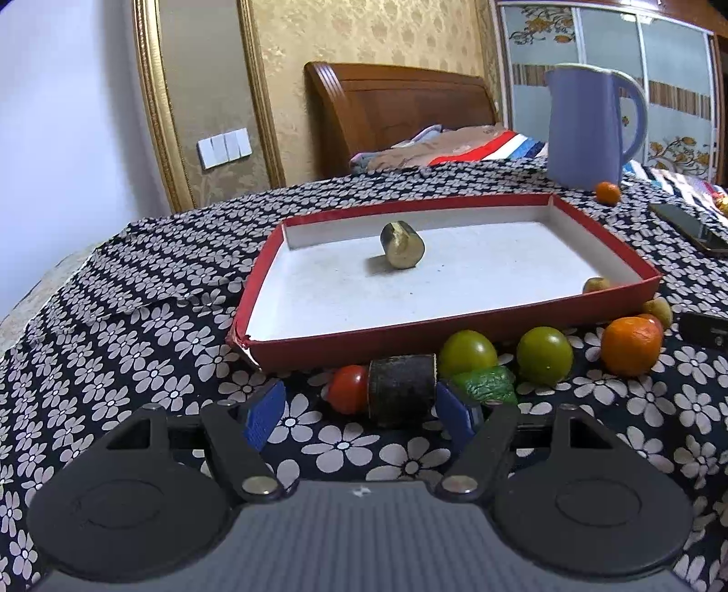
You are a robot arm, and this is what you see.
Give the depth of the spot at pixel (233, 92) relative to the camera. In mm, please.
865
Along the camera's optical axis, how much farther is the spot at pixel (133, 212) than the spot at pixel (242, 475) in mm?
760
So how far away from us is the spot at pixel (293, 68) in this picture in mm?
1036
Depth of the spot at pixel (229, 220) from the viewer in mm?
512
